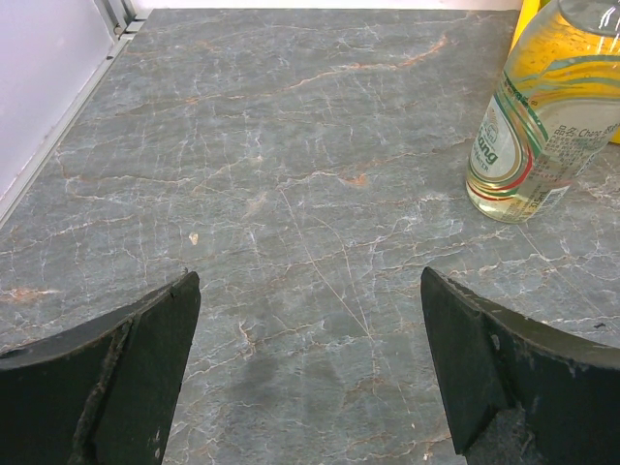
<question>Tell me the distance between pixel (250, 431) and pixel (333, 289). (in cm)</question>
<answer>Somewhere around 9.1 centimeters.</answer>
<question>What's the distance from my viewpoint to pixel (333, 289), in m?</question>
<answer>It's roughly 0.237 meters from the lens.</answer>
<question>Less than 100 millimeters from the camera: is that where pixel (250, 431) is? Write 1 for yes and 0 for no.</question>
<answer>0</answer>
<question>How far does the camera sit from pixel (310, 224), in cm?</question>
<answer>Pixel (310, 224) sits about 26.5 centimeters away.</answer>
